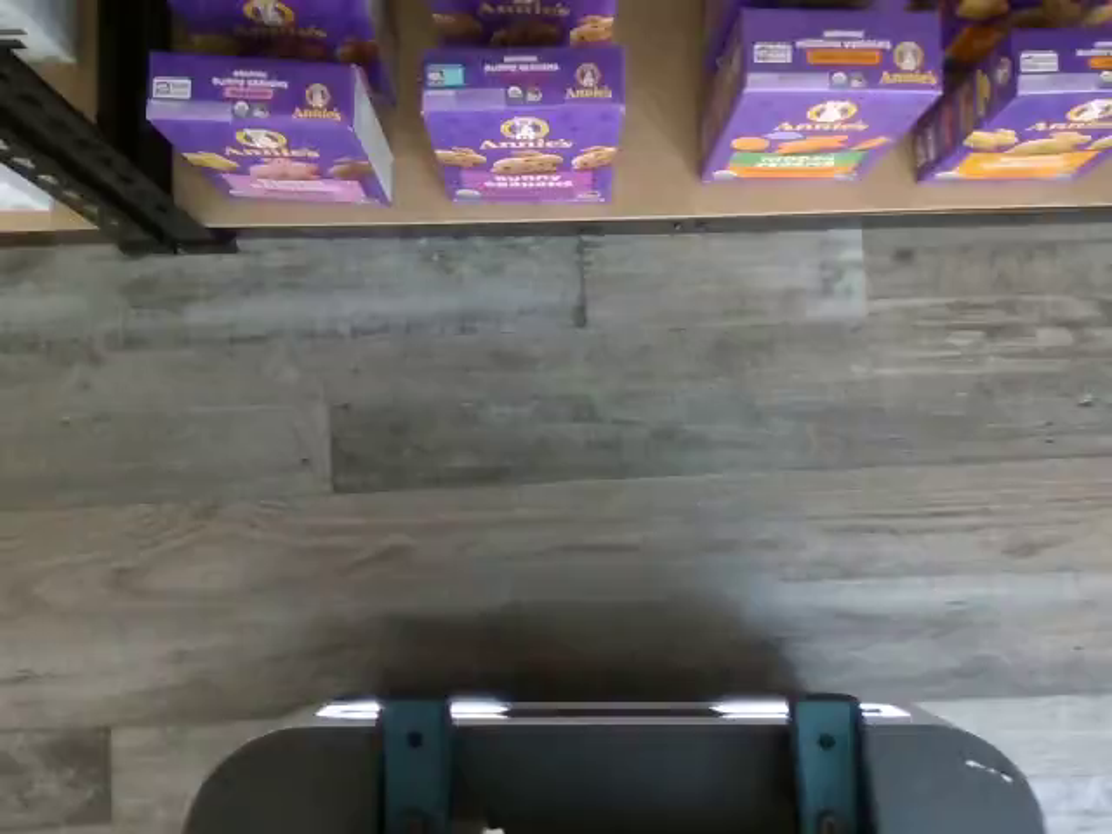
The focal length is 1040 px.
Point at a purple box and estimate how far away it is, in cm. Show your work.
Position in the image: (275, 129)
Opposite edges: (152, 122), (384, 136)
Size in pixels = sqrt((384 - 152)^2 + (136 - 122)^2) = 232 px
True size ≈ 17.2 cm
Depth = focal length * true size / size in pixels = 1040 * 17.2 / 232 = 77.1 cm
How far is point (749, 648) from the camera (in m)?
0.94
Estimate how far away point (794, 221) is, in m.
0.99
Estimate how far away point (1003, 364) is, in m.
0.98
